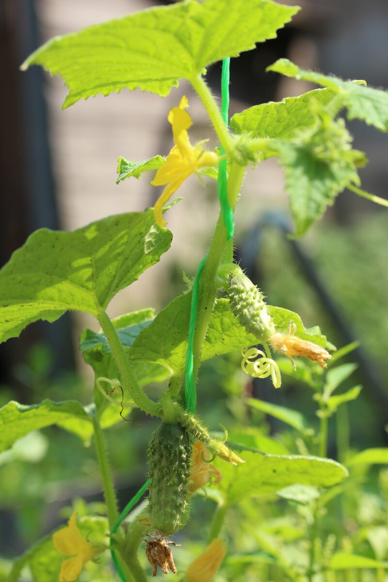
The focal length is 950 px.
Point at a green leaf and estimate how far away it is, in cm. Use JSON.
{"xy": [217, 338], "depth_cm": 41.7}
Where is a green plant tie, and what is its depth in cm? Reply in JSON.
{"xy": [228, 226], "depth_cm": 38.5}
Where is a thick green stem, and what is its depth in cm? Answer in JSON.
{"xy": [212, 267], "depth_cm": 39.5}
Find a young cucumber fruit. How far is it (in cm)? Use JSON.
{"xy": [169, 478], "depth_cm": 37.9}
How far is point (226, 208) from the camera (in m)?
0.39
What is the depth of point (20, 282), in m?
0.38
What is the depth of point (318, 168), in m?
0.33
